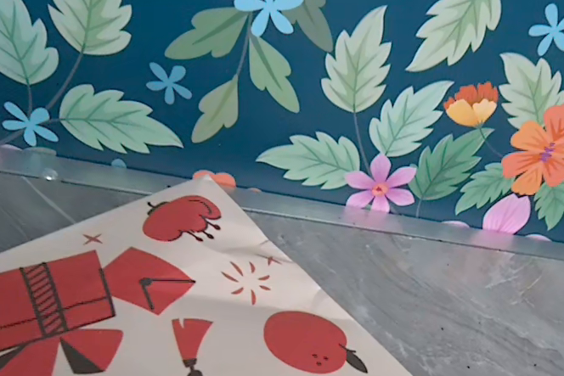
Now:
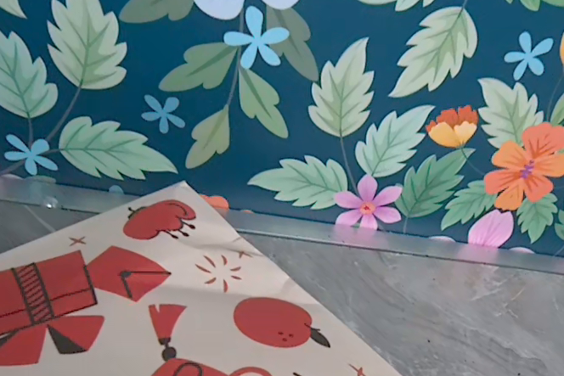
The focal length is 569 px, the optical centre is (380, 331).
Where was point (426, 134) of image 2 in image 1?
[444, 112]
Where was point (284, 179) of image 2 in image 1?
[294, 156]
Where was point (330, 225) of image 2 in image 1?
[341, 206]
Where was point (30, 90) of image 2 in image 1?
[29, 54]
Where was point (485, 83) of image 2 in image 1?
[507, 58]
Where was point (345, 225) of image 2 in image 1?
[356, 207]
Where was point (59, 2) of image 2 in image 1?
out of view
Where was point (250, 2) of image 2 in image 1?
out of view
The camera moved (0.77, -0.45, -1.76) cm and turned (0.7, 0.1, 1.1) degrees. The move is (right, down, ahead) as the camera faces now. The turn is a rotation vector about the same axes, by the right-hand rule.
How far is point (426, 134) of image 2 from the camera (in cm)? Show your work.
In image 1: (444, 112)
Lens distortion: small, but non-square pixels can throw off triangulation
Depth ≈ 44.2 cm
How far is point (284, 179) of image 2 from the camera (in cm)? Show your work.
In image 1: (294, 156)
Lens distortion: small, but non-square pixels can throw off triangulation
Depth ≈ 45.6 cm
